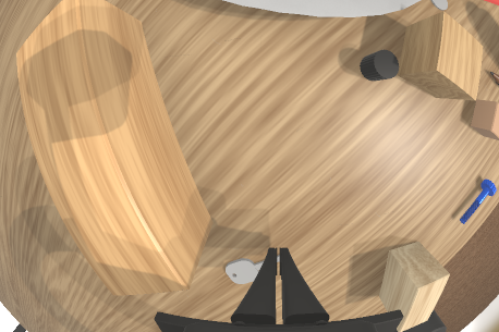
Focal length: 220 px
Question: I'm teleoperating. How do I nudge the gripper in its own frame to get to the key? (Unit: cm)
Answer: left 2.7 centimeters / down 2.5 centimeters / forward 0.8 centimeters

Question: Which is closer to the manipulator's fingertips, the block @ 110,147 or the bolt?
Answer: the block

Question: For alignment with the cap @ 379,65, would you move the gripper left or right?
Answer: right

Question: The gripper should point straight at the block @ 412,284. How far must it move in each in-plane direction? (Unit: cm)
Answer: right 10.2 centimeters / down 2.0 centimeters

Question: Give the two-axis move, ignoring depth, that centers the gripper on the cube @ 441,58. (Unit: cm)
Answer: right 8.9 centimeters / up 13.4 centimeters

Question: Which way and how far, horizontally and vertically, to line the fingers up with the block @ 489,119? (Unit: cm)
Answer: right 17.5 centimeters / up 10.7 centimeters

